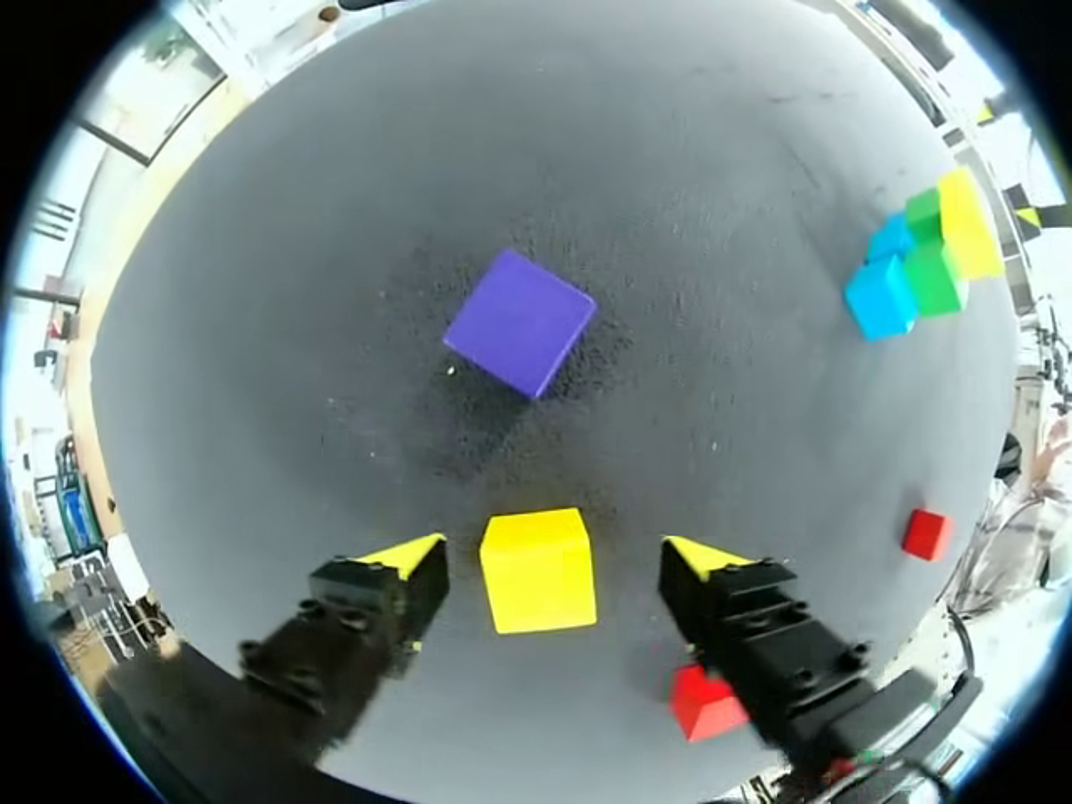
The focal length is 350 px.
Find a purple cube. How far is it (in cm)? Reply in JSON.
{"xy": [521, 324], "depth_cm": 8.9}
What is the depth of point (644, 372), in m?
0.121
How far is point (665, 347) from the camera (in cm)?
12.1
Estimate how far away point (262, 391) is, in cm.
11.3
